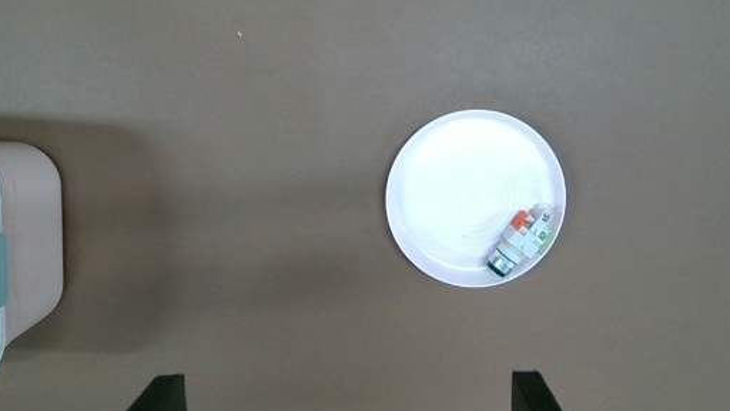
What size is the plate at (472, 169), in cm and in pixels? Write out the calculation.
Real size ≈ 18.5 cm
Opposite edges: (385, 198), (565, 198)
Apparent size = 565 − 385 = 180 px
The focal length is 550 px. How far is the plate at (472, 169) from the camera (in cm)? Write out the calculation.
Distance from the camera = focal length × real size / apparent size = 550 × 18.5 / 180 = 56.5 cm
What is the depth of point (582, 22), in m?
0.56
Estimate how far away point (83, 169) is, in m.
0.59
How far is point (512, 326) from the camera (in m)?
0.60
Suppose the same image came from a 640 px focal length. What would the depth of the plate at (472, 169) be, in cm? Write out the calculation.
Distance from the camera = focal length × real size / apparent size = 640 × 18.5 / 180 = 65.8 cm
